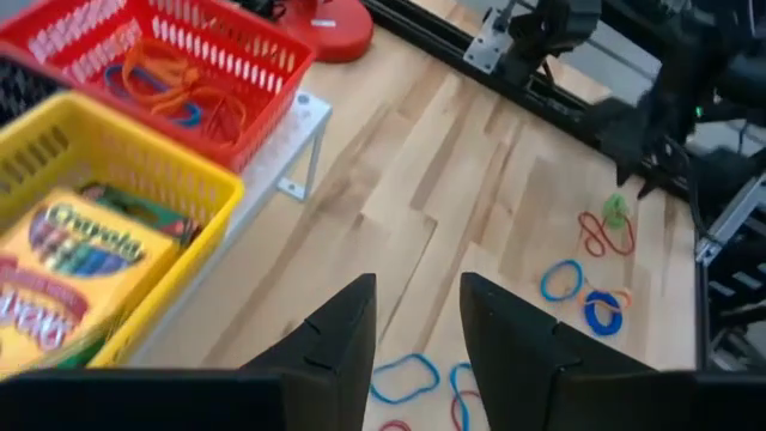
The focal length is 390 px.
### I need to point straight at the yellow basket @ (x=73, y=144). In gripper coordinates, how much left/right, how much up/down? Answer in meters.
left 0.189 meters and up 0.021 meters

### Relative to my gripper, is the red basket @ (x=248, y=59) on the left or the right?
left

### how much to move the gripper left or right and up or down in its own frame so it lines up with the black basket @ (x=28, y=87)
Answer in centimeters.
left 21.6 centimeters and up 5.1 centimeters

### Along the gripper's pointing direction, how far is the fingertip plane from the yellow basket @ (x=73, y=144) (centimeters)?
12.3 centimeters

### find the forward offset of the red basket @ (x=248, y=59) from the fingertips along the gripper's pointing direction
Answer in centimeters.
21.7 centimeters

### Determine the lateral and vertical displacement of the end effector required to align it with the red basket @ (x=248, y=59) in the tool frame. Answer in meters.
left 0.115 meters and up 0.070 meters

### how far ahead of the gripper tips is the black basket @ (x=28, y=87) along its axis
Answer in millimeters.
136 millimeters

